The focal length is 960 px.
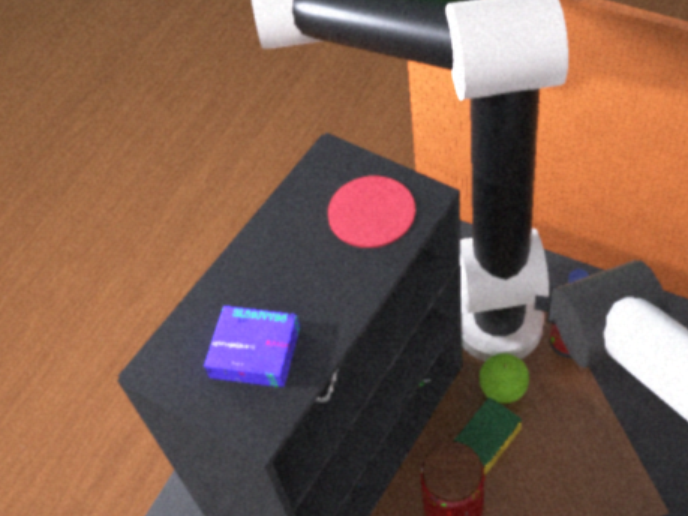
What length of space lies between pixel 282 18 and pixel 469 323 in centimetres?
55.4

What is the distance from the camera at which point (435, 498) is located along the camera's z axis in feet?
4.171

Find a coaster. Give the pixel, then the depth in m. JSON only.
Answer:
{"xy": [372, 212], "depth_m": 1.129}

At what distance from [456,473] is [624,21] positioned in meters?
0.743

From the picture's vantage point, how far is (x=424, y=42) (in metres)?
1.109

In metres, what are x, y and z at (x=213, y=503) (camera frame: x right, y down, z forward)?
(-0.165, 0.313, 1.270)

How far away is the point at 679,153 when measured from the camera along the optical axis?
5.372 ft

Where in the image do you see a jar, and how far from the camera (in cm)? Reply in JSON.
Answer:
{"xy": [453, 488], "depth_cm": 125.9}

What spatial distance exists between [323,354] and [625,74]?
0.821m

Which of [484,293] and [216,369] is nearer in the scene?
[216,369]

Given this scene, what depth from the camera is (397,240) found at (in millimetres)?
1107

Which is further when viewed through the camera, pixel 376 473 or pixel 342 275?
pixel 376 473

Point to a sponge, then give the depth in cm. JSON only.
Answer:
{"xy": [490, 432], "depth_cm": 140.2}

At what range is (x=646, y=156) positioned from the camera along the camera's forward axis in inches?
66.28

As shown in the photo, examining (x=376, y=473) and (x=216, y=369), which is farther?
(x=376, y=473)

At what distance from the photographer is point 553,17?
40.10 inches

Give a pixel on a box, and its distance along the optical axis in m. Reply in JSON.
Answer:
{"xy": [252, 347], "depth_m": 1.018}

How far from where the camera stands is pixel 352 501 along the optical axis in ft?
4.580

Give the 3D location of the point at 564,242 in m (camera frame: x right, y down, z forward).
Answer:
(0.466, -0.033, 2.008)

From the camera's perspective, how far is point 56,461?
2.539 m

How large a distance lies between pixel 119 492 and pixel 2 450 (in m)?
0.343
